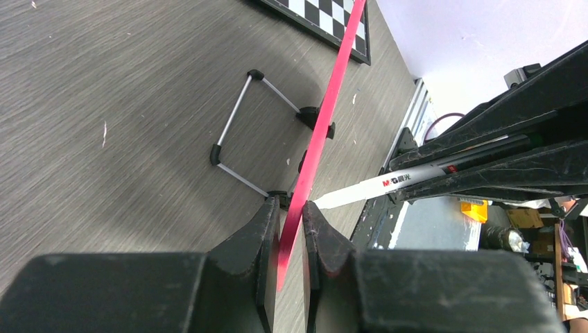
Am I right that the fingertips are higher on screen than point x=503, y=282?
yes
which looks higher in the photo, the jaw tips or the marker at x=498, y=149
the marker at x=498, y=149
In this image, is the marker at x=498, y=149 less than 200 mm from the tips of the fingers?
yes
